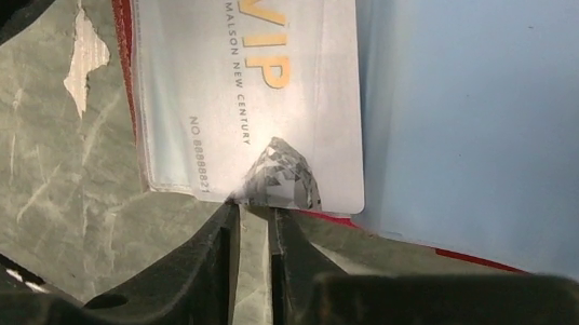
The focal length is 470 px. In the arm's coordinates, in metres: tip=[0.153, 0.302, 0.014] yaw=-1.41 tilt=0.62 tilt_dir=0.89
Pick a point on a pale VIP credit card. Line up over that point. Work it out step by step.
Pale VIP credit card: pixel (245, 64)
Spot straight below the gripper: (254, 217)
Offset right in the image ≈ 0.000 m
Offset up in the image ≈ 0.050 m
Image right, in the arm's axes = (cos(yaw), sin(yaw)) = (cos(-1.41), sin(-1.41)) = (0.160, -0.987)
Image up, in the arm's axes = (-sin(yaw), cos(yaw)) = (0.987, 0.160)
Move = offset right × image right + offset up × image up = 0.000 × (0.160, -0.987) + 0.050 × (0.987, 0.160) = (0.049, 0.008) m
Target = tip + move = (0.153, 0.302) + (0.049, 0.008) = (0.202, 0.310) m
Distance to move = √(0.049² + 0.008²) = 0.050 m
Lined up before moving (within 0.02 m)? 0.050 ≥ 0.02, so no
